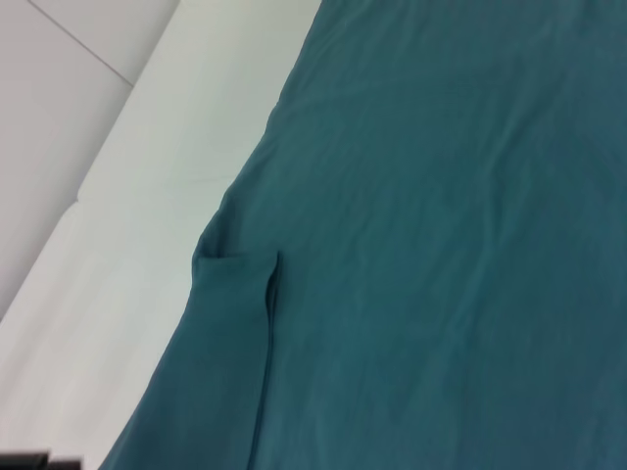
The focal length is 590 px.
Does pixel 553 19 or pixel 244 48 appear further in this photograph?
pixel 244 48

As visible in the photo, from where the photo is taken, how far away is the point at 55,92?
32.55 inches

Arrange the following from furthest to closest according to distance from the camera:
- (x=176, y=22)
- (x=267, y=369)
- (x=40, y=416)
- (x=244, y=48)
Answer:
1. (x=176, y=22)
2. (x=244, y=48)
3. (x=40, y=416)
4. (x=267, y=369)

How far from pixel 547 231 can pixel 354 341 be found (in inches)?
5.01

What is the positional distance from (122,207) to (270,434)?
405 mm

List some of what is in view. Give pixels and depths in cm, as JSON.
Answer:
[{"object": "shirt", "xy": [441, 244], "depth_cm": 35.8}, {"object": "folded sleeve", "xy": [230, 294], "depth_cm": 45.5}]

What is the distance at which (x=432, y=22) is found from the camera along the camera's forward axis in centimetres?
48.5

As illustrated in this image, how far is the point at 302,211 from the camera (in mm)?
461

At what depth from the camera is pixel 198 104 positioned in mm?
700

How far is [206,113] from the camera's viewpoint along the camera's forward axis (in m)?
0.673

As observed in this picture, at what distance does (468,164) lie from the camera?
378mm

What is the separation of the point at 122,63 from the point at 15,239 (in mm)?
307

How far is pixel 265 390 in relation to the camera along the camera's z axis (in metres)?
0.384

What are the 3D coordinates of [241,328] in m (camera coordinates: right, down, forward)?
(-0.056, 0.066, 0.428)

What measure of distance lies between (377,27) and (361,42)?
0.062ft

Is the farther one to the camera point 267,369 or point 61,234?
point 61,234

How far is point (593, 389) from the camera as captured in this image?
0.863 feet

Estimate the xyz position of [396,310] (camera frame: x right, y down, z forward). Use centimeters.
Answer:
(4.6, 4.4, 35.3)
